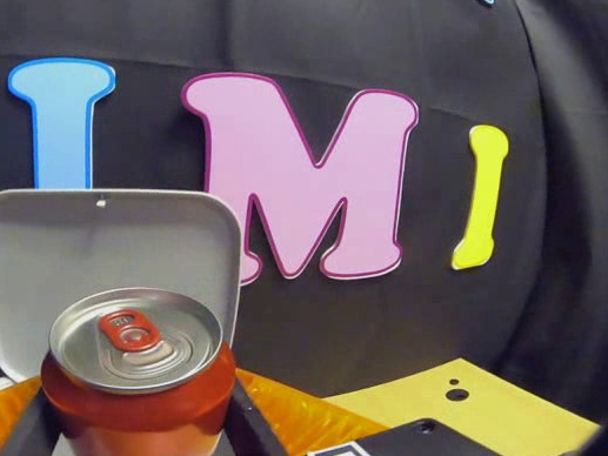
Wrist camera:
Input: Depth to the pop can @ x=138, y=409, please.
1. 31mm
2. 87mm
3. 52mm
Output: 2.
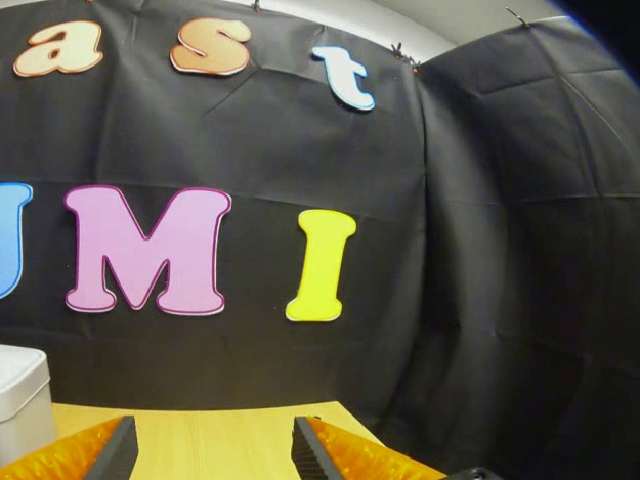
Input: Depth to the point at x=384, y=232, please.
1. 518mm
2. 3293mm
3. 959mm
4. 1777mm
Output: 3.
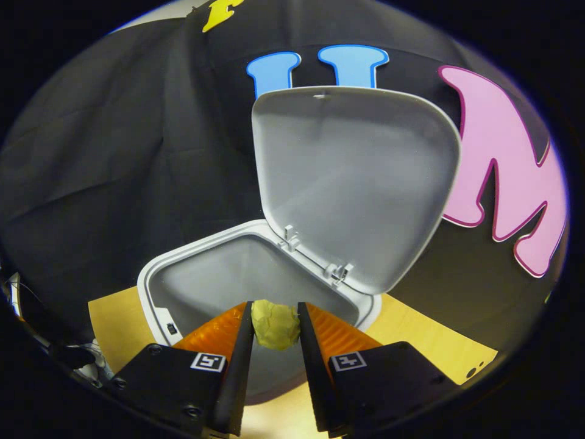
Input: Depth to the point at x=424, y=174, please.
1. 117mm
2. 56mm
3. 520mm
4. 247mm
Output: 1.
